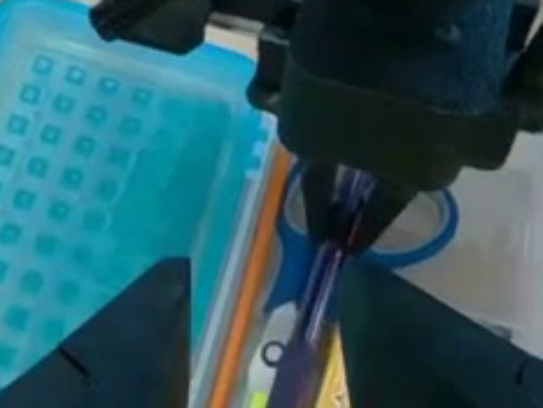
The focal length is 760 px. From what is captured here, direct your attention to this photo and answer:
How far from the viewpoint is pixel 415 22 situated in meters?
0.170

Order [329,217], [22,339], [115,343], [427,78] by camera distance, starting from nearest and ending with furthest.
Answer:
[115,343]
[427,78]
[329,217]
[22,339]

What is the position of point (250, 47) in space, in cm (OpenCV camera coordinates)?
(-1.2, -8.0, 38.6)

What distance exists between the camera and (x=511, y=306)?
0.341m

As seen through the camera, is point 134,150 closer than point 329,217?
No

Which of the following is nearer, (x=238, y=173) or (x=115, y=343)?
(x=115, y=343)

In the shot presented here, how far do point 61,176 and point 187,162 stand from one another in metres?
0.059

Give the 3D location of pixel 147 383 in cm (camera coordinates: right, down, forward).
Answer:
(-1.2, 1.7, 7.0)

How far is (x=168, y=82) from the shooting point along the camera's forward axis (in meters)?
0.368

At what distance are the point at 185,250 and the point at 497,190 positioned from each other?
146 millimetres

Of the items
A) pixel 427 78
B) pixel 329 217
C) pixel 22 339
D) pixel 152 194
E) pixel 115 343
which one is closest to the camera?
pixel 115 343

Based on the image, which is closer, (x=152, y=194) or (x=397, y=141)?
(x=397, y=141)

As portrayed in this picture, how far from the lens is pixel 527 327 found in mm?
339

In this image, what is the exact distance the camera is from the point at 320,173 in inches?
10.96

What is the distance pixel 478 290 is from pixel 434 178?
6.71 inches

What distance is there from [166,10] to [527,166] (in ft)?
0.639

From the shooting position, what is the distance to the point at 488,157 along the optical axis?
0.600ft

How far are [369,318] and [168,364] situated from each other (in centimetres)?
2.6

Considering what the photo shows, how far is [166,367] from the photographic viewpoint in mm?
79

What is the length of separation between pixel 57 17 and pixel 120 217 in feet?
0.329

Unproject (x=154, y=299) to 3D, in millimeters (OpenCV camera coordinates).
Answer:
(-14, 11, 91)

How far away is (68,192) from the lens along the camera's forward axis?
0.344 meters

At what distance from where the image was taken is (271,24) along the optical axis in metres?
0.244
